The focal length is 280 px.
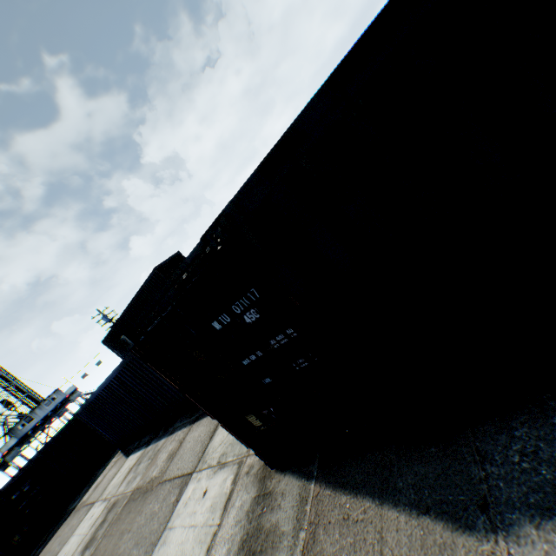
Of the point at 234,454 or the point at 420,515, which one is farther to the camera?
the point at 234,454

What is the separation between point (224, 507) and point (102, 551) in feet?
16.8

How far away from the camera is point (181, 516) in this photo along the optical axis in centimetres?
530

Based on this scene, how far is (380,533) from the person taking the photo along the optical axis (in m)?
2.53

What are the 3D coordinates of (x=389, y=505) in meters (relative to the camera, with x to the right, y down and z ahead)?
(1.06, 2.16, 2.65)

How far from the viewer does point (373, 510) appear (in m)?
2.72

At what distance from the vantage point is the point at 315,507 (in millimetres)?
3230

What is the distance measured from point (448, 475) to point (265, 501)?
2631 millimetres

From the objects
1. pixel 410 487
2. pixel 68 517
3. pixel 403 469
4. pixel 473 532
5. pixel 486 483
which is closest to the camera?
pixel 473 532

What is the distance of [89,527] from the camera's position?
8945 mm

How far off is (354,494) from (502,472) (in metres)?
1.48

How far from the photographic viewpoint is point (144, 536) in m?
5.80

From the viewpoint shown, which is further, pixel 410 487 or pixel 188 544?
pixel 188 544

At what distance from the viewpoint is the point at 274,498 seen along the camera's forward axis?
3.84 meters

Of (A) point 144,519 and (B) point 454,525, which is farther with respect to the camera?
(A) point 144,519

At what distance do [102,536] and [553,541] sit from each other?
1030cm

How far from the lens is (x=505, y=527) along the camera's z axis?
6.44ft

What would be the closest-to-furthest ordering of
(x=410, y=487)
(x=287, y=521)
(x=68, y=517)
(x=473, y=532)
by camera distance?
(x=473, y=532), (x=410, y=487), (x=287, y=521), (x=68, y=517)

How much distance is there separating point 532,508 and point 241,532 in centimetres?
352

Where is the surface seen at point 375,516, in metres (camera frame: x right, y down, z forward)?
(0.94, 2.29, 2.67)

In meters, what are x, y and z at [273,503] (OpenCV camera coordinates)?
(-0.06, 3.06, 3.78)

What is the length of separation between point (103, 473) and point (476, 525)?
16.8 meters

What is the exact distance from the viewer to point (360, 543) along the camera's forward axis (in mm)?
2596
